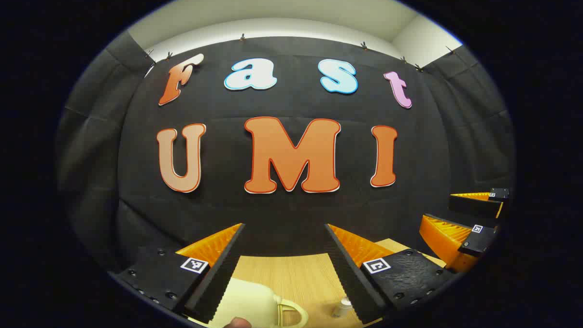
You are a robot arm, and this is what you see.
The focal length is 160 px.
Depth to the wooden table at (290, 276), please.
51.2 centimeters
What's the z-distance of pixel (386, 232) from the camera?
71.6 centimeters
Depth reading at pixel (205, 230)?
61.0 centimeters
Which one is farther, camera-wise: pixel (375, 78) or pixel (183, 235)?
pixel (375, 78)
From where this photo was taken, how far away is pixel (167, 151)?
58.1 centimeters
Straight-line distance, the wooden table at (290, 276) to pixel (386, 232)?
61.9 centimeters
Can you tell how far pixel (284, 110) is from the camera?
64.4 centimeters
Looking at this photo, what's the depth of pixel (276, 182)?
63.9 centimeters
